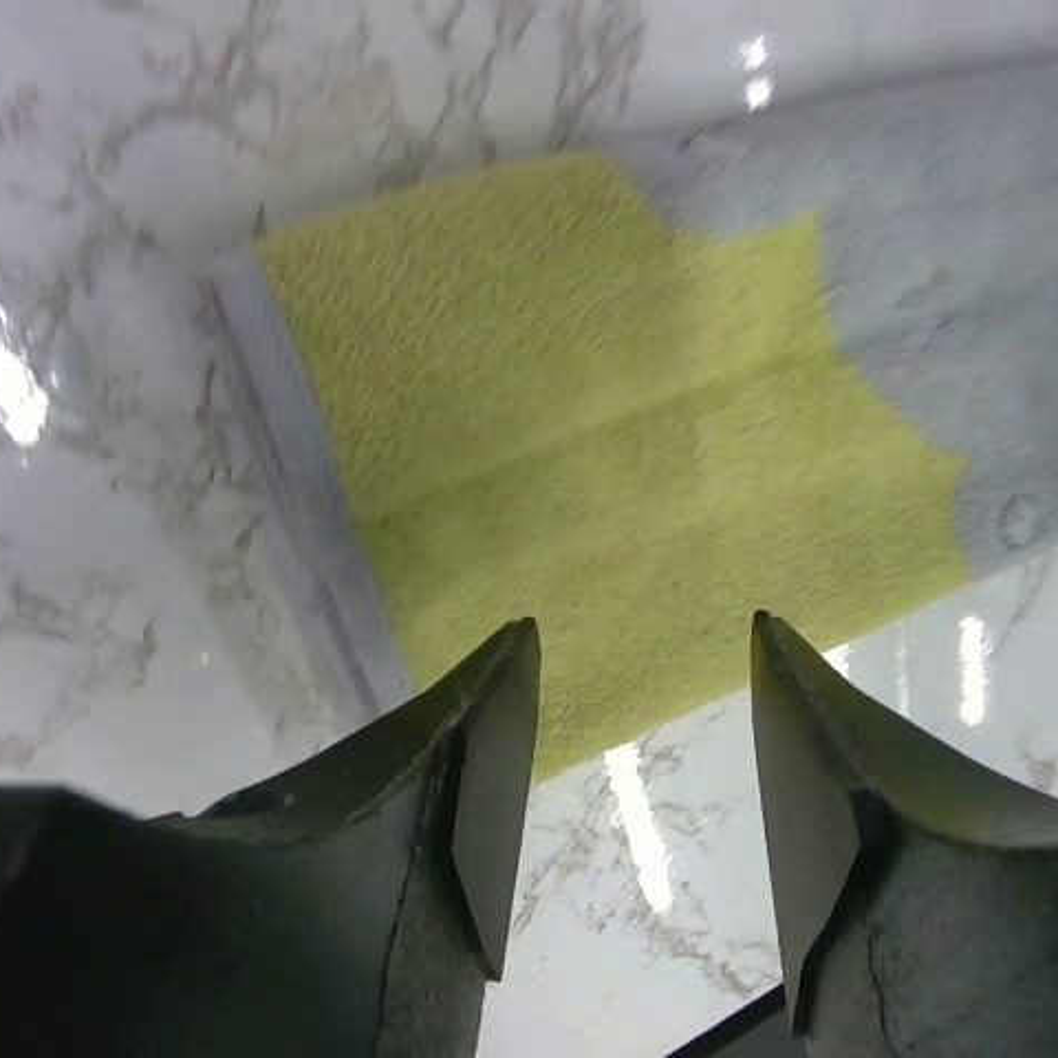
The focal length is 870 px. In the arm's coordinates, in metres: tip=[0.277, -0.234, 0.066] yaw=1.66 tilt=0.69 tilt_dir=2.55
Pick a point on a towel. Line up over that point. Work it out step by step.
Towel: pixel (816, 362)
Where the gripper would land: (564, 570)
Error right in the picture ≈ 0.062 m
Error up in the picture ≈ 0.037 m
Picture right, in the arm's axes = (cos(yaw), sin(yaw)) = (cos(1.66), sin(1.66)) = (-0.089, 0.996)
Picture up, in the arm's axes = (-sin(yaw), cos(yaw)) = (-0.996, -0.089)
Move = error right × picture right + error up × picture up = 0.062 × (-0.089, 0.996) + 0.037 × (-0.996, -0.089) = (-0.042, 0.058) m
Goal = tip + move = (0.277, -0.234) + (-0.042, 0.058) = (0.235, -0.176) m
Distance to move = √((-0.042)² + 0.058²) = 0.072 m
Lined up already (within 0.02 m)? 0.072 ≥ 0.02, so no
